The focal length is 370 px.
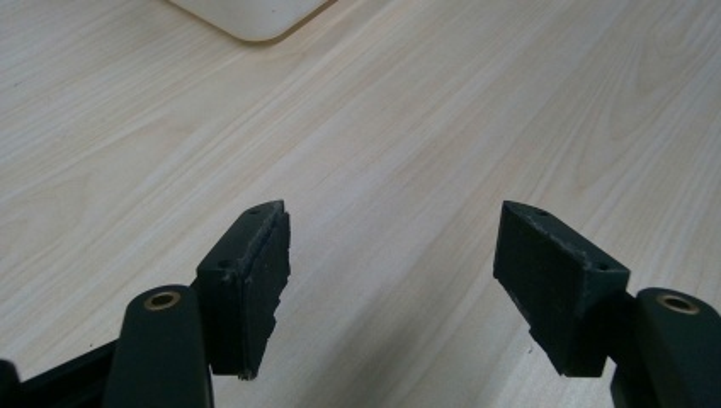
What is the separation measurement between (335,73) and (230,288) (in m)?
0.171

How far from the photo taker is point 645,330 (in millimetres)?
61

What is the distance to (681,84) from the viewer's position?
0.207 metres

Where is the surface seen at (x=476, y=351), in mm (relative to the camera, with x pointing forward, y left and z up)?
(138, -44, -55)

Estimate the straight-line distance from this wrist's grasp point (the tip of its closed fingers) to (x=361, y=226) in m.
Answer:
0.052

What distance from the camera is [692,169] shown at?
0.585ft

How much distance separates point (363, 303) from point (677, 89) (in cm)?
21.3

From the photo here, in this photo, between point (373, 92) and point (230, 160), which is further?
point (373, 92)

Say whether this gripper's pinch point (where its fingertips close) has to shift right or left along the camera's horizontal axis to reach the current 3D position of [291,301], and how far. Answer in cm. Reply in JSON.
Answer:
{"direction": "left", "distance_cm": 3.7}

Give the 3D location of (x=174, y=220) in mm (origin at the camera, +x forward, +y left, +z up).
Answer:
(166, 84, -7)

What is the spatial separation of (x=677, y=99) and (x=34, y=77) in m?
0.365

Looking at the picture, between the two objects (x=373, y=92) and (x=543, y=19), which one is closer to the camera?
(x=373, y=92)

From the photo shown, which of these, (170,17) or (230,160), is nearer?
(230,160)

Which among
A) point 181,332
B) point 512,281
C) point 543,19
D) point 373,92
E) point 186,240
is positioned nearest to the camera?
point 181,332

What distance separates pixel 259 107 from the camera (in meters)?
0.201

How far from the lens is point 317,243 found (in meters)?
0.160

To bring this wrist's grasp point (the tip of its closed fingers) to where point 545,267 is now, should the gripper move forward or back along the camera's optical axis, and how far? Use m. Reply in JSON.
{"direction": "back", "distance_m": 0.034}

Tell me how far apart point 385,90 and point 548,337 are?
15.9cm

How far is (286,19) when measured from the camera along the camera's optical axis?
0.221 m

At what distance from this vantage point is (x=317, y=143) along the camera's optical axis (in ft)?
0.616

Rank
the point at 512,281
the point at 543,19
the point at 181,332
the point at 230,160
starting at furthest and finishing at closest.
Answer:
1. the point at 543,19
2. the point at 230,160
3. the point at 512,281
4. the point at 181,332

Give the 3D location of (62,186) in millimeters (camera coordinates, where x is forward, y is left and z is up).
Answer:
(176, 144, 9)

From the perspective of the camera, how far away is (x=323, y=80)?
211 mm

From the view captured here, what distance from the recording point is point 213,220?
166 mm

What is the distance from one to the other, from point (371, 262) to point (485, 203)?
0.197 feet

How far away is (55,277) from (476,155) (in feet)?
0.643

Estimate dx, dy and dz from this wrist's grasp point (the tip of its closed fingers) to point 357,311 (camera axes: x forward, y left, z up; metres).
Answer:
(0.032, 0.011, -0.035)
